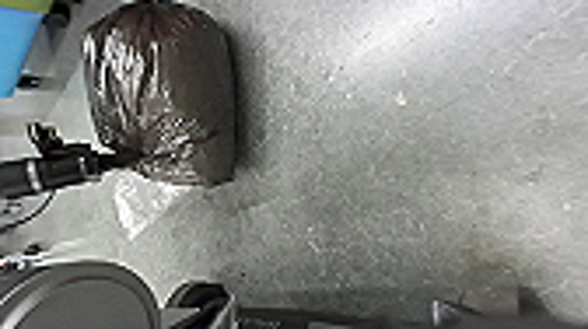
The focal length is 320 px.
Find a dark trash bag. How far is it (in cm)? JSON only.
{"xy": [159, 75], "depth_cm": 47.5}
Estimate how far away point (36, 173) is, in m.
0.507
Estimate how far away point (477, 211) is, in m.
0.398
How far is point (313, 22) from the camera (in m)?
0.510
